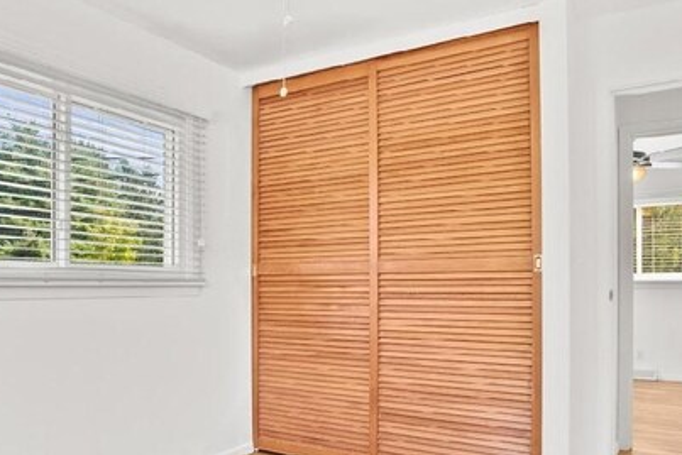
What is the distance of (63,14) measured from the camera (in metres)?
2.70

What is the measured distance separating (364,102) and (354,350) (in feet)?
4.20

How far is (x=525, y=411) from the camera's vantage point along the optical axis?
2771 mm

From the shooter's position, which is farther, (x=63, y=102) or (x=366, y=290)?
(x=366, y=290)

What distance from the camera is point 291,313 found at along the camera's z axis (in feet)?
11.4

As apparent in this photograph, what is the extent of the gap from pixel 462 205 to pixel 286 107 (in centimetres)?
118

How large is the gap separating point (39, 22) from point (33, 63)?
0.18 meters

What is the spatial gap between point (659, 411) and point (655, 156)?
204 centimetres

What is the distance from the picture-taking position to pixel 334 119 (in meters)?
3.40

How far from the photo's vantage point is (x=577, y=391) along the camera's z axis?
2.79 m

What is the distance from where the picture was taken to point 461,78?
9.99ft

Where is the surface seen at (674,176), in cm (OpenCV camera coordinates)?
(331, -49, 644)

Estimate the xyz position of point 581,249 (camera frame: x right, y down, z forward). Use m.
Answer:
(1.06, 0.10, 2.83)

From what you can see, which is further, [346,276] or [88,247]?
[346,276]

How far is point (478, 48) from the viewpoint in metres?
3.00

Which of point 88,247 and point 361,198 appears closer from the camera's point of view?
point 88,247

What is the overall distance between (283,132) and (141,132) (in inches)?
31.8

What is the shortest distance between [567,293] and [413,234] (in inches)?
30.5

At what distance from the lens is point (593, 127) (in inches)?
116

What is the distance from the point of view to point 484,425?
112 inches

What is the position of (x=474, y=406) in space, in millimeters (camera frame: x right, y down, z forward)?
(616, 827, 2885)
